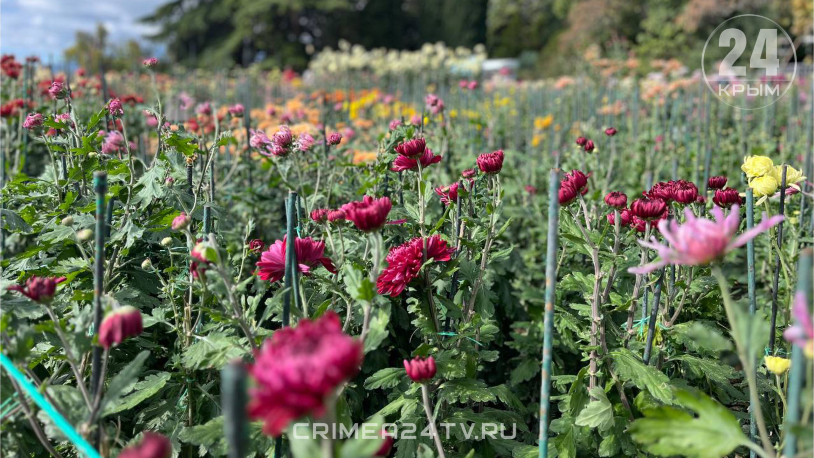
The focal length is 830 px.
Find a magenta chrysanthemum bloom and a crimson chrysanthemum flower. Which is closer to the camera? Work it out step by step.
Magenta chrysanthemum bloom: pixel (701, 238), depth ~ 66.5 cm
Crimson chrysanthemum flower: pixel (300, 371), depth ~ 52.5 cm
Depths: 52.5 < 66.5
Closer: crimson chrysanthemum flower
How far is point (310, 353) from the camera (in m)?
0.538
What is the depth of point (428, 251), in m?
0.996
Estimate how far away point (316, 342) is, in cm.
54.8
